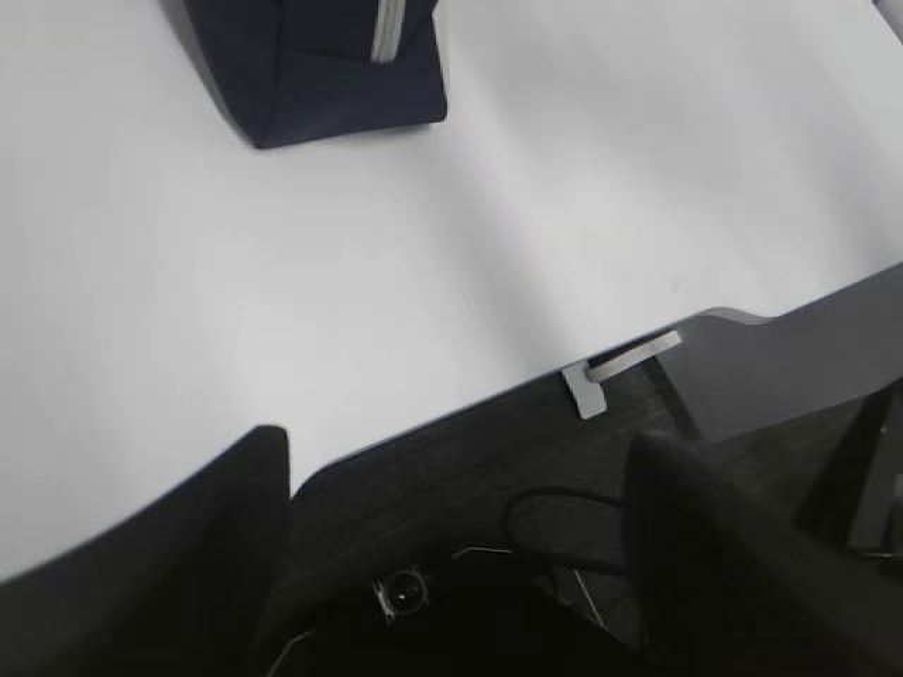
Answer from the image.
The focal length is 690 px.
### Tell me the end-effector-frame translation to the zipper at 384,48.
left by 0.042 m, up by 0.072 m, forward by 0.314 m

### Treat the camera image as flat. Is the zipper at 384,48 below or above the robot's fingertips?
above

